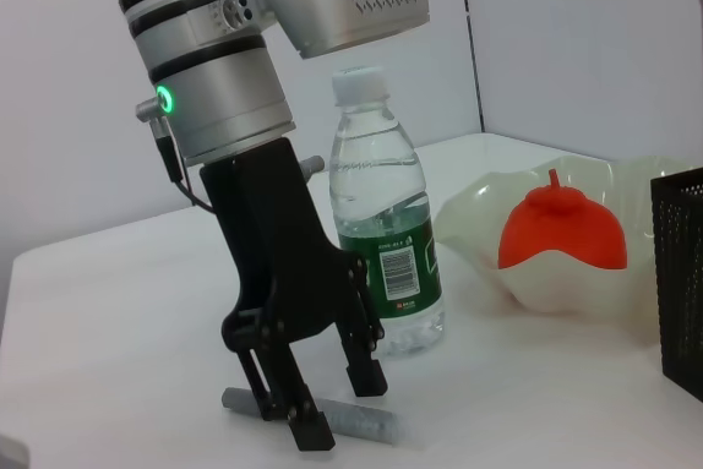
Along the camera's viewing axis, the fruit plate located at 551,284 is 44.6 cm out.
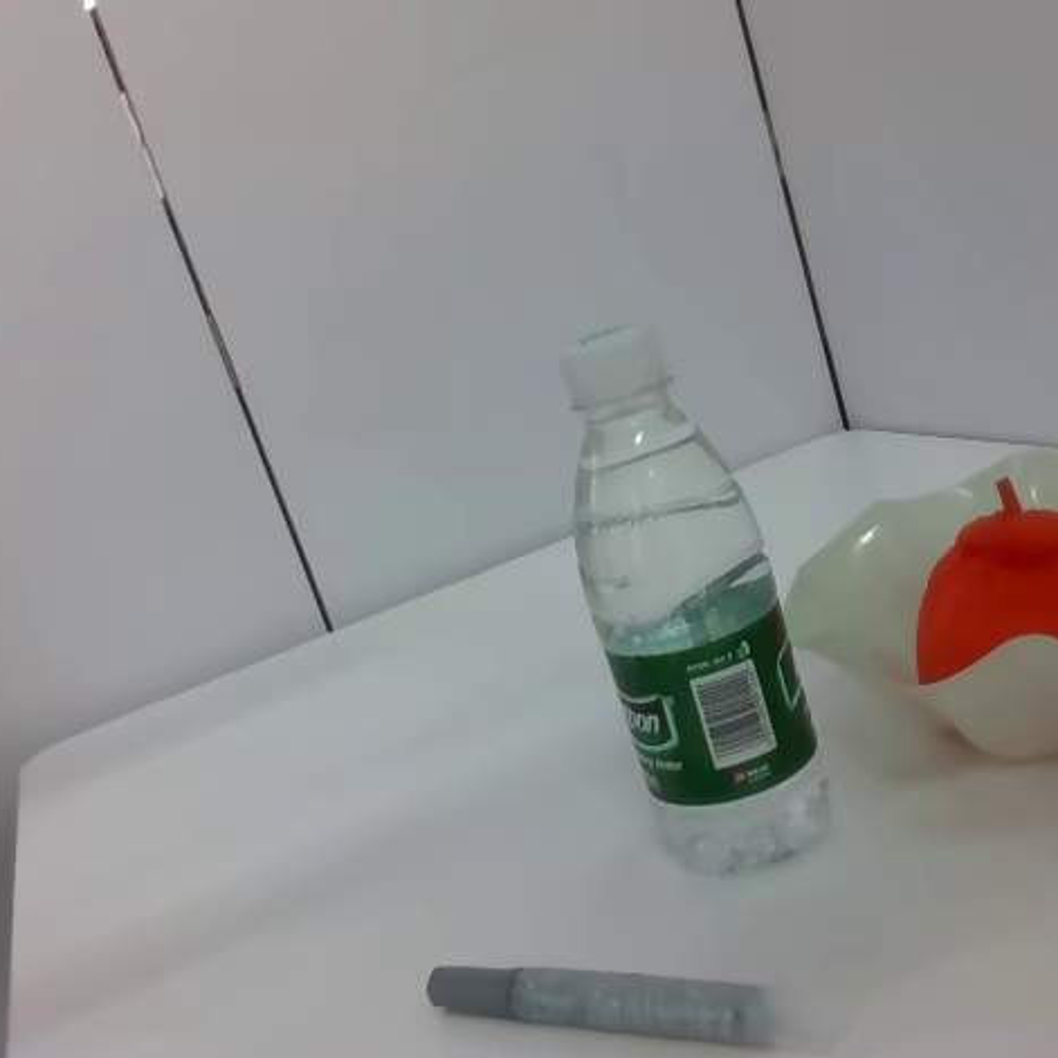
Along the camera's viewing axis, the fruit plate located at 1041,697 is 41.6 cm out.
